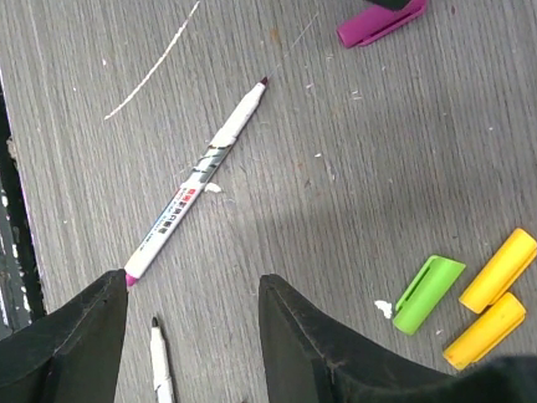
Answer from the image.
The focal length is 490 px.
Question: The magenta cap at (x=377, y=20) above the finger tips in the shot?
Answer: yes

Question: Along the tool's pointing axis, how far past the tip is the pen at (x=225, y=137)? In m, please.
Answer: 0.111 m

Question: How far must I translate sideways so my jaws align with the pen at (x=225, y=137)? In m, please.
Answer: right by 0.016 m

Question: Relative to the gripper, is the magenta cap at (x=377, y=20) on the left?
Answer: no

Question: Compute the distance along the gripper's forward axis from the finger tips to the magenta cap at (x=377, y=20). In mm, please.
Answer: 134 mm

